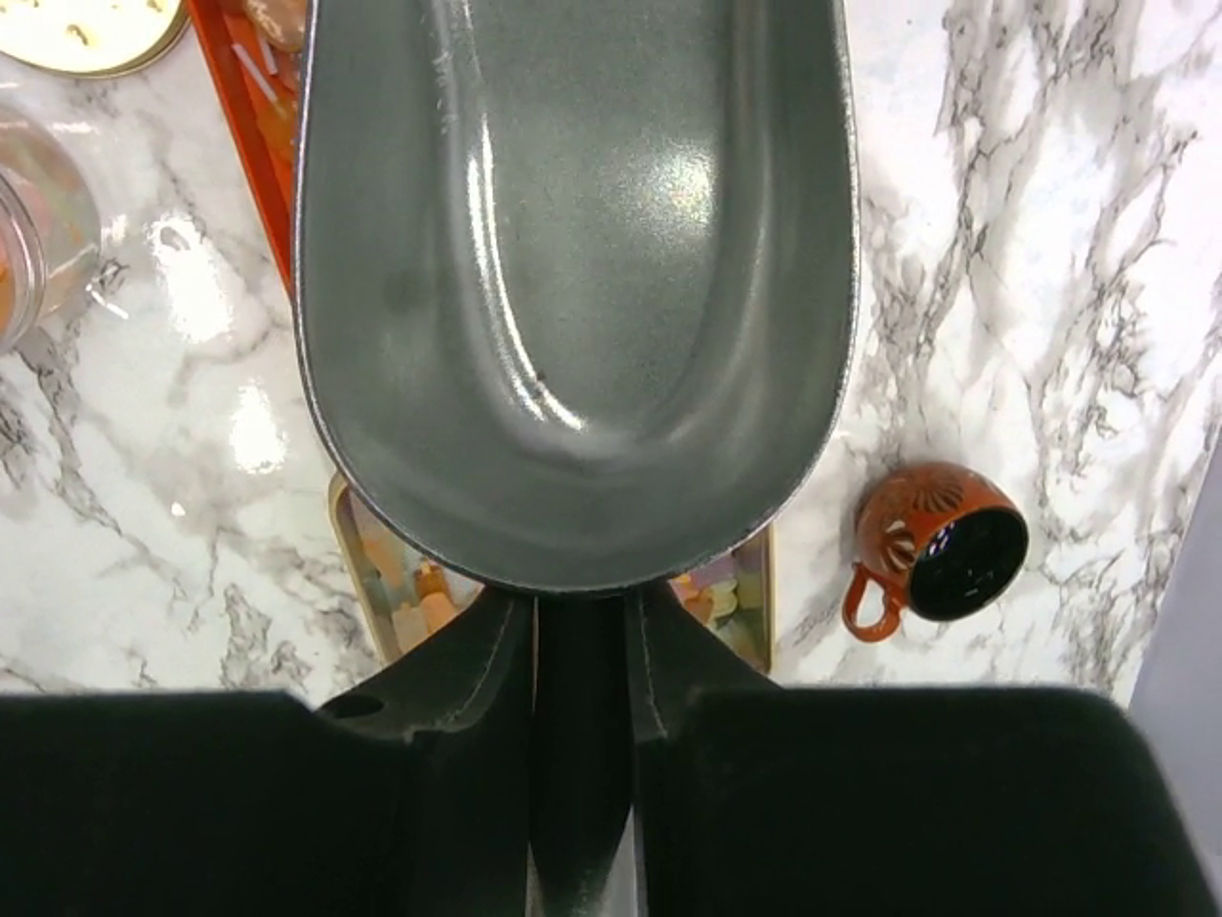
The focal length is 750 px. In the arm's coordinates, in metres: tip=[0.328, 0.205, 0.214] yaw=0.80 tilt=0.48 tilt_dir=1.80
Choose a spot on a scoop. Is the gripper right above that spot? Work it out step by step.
Scoop: at (575, 287)
Where the gripper would land: (471, 306)
Gap right in the image ≈ 0.001 m
Gap up in the image ≈ 0.053 m
Image right, in the arm's axes = (cos(yaw), sin(yaw)) = (cos(0.80), sin(0.80)) = (0.697, 0.717)
Image up, in the arm's axes = (-sin(yaw), cos(yaw)) = (-0.717, 0.697)
Move = gap right * image right + gap up * image up = 0.001 * (0.697, 0.717) + 0.053 * (-0.717, 0.697) = (-0.037, 0.038) m
Goal = tip + move = (0.328, 0.205) + (-0.037, 0.038) = (0.291, 0.243) m
Distance to move = sqrt((-0.037)^2 + 0.038^2) = 0.053 m
Lined up (within 0.02 m)? 0.053 >= 0.02, so no
